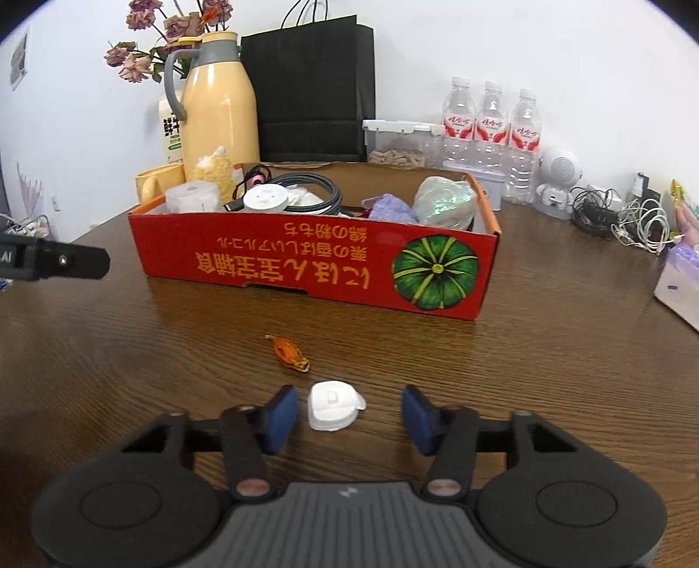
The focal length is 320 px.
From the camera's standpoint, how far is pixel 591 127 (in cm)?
42.1

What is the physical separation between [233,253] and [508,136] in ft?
1.700

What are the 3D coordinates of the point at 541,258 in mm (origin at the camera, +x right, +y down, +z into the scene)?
(228, -68, 337)

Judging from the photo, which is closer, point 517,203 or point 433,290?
point 433,290

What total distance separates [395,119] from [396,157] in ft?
0.518

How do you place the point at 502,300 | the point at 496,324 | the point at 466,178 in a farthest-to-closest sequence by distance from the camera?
the point at 466,178, the point at 502,300, the point at 496,324

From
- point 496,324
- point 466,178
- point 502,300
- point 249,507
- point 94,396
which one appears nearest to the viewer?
point 249,507

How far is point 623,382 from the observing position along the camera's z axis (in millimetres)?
175

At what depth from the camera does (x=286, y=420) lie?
4.43 inches

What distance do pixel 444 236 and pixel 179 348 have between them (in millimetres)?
197

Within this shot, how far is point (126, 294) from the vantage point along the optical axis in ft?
0.883

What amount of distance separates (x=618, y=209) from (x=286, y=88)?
2.169 ft

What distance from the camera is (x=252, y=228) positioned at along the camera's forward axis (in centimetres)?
22.9

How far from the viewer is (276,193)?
0.274 m

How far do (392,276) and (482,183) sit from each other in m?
0.347

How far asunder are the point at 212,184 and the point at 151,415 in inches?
8.01

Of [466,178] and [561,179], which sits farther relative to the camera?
[561,179]

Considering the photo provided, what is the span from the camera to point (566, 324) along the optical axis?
23.2cm

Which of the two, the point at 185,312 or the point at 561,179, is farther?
the point at 561,179

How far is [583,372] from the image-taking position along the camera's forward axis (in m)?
0.186

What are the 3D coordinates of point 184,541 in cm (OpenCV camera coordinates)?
(-2.7, 3.6, 3.8)

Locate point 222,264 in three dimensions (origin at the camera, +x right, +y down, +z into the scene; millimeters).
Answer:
(-108, -44, 259)

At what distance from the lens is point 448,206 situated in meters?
0.275
